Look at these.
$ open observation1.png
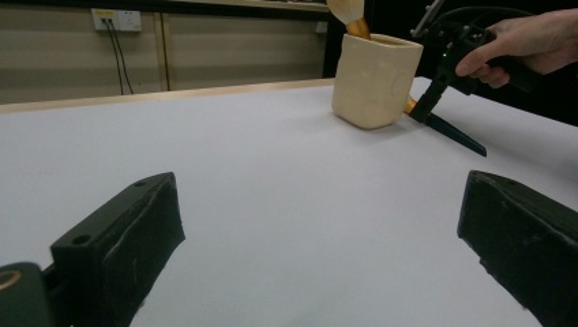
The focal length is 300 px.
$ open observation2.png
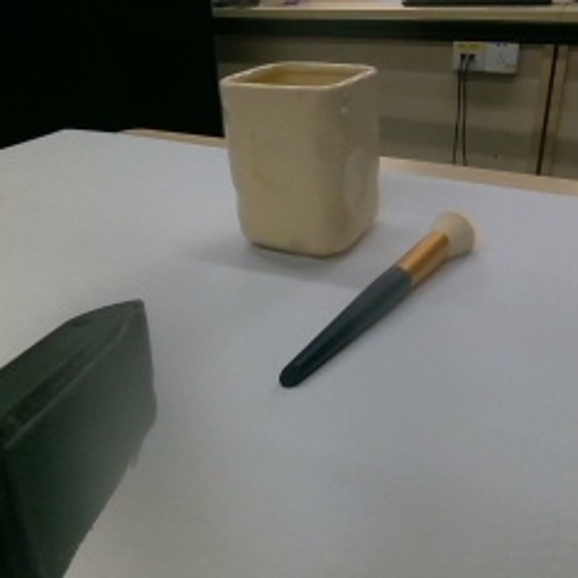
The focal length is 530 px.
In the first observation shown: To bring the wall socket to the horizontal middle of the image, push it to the right.
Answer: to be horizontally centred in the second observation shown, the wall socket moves left.
